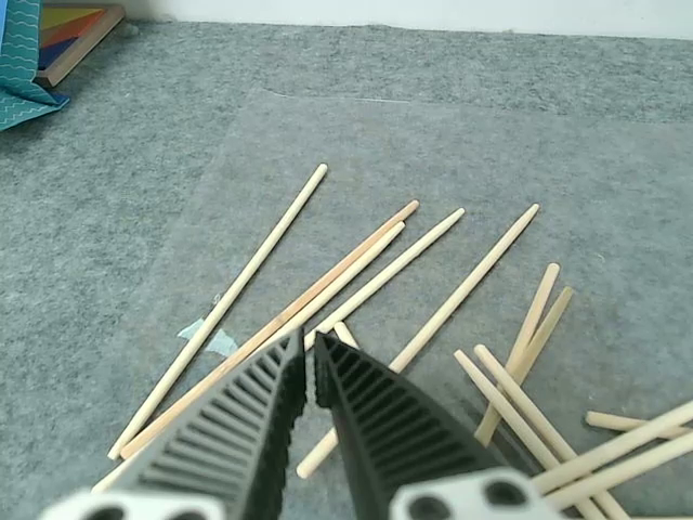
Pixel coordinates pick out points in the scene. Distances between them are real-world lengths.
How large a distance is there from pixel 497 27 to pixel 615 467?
1.085 ft

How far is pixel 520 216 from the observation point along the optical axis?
27.1 centimetres

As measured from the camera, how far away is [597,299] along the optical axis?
236 millimetres

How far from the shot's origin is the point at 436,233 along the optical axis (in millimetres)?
262

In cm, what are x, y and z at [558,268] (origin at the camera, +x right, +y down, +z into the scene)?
(10.8, 0.4, 24.8)

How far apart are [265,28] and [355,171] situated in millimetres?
196

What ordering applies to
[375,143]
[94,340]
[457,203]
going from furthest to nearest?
[375,143] → [457,203] → [94,340]

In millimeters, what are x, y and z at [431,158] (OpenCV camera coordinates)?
(54, -63, 303)

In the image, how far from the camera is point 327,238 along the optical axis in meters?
0.268

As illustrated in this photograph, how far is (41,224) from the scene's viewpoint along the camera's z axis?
0.288 meters

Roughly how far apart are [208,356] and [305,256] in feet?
0.236

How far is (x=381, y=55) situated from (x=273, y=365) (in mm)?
325

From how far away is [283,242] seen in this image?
26.9 cm

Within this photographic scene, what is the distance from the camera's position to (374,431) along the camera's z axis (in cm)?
9.2

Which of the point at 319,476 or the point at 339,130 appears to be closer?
the point at 319,476

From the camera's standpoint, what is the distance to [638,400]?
8.09 inches

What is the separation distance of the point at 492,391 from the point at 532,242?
9.1 cm

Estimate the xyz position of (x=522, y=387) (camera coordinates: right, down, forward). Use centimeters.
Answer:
(7.7, 5.5, 21.2)

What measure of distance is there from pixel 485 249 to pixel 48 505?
227mm

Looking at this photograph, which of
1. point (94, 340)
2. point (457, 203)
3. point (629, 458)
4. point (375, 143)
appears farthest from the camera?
point (375, 143)

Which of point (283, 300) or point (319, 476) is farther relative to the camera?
point (283, 300)

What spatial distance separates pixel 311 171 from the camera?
0.992 feet

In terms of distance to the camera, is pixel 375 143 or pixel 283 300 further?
pixel 375 143
